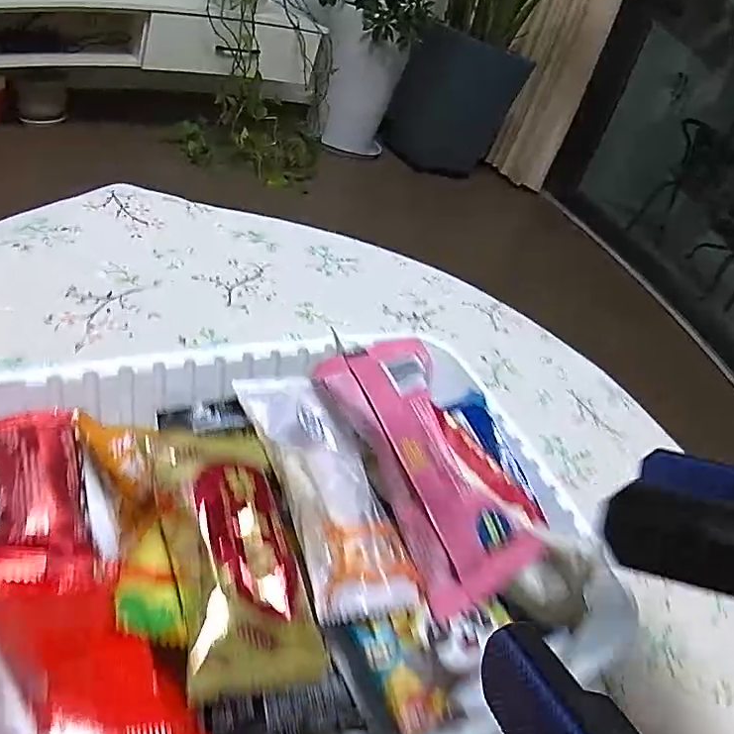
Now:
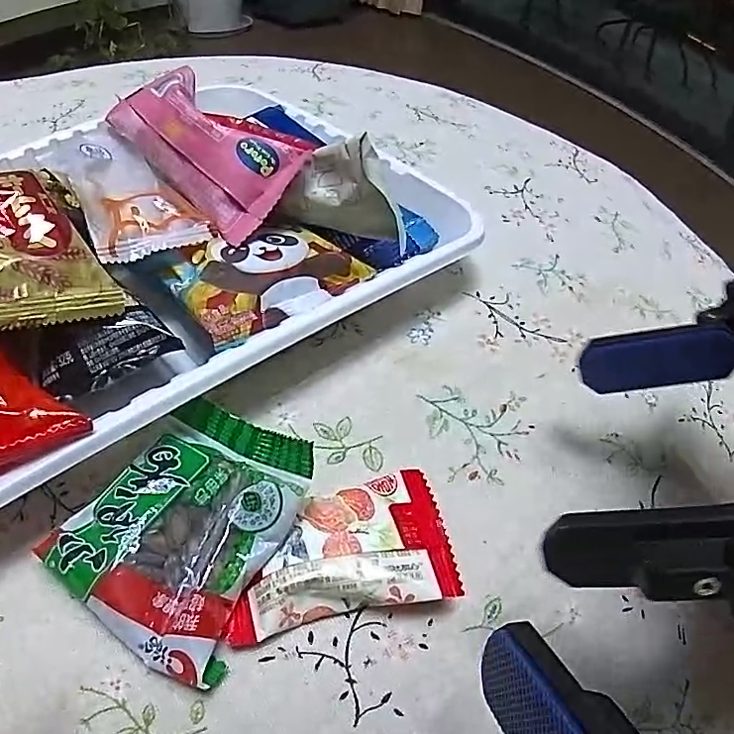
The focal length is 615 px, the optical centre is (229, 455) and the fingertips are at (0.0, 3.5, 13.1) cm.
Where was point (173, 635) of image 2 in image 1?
out of view
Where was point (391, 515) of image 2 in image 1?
out of view
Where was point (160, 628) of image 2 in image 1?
out of view
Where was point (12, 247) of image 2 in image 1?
[237, 592]
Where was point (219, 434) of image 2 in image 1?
out of view
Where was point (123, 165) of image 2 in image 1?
[340, 463]
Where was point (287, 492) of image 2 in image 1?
out of view
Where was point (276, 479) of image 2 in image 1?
out of view
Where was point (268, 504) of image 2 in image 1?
out of view
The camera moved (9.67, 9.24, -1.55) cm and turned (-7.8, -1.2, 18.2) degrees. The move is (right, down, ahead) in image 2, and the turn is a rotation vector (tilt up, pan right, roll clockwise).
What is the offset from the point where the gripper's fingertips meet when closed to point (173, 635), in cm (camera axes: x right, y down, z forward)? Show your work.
Match in image 1: out of view, so can't triangulate
Estimated depth ≈ 17.6 cm
Right of the camera = (x - centre x) × depth / focal length = (173 - 229) × 17.6 / 615 = -1.6 cm
Down from the camera = (y - centre y) × depth / focal length = (635 - 455) × 17.6 / 615 = 5.2 cm
From the fingertips = (right, down, depth) - fingertips = (-1.6, 5.2, 17.6) - (0.0, 3.5, 13.1) = (-1.6, 1.7, 4.5) cm
If I closed now, would that point be between the fingertips? no
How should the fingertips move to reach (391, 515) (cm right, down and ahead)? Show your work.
Match in image 1: out of view, so can't triangulate
Estimated depth ≈ 20.0 cm
Right of the camera = (x - centre x) × depth / focal length = (391 - 229) × 20.0 / 615 = 5.3 cm
Down from the camera = (y - centre y) × depth / focal length = (515 - 455) × 20.0 / 615 = 2.0 cm
From the fingertips = (right, down, depth) - fingertips = (5.3, 2.0, 20.0) - (0.0, 3.5, 13.1) = (5.3, -1.5, 6.9) cm
If I closed now, would that point be between the fingertips? no
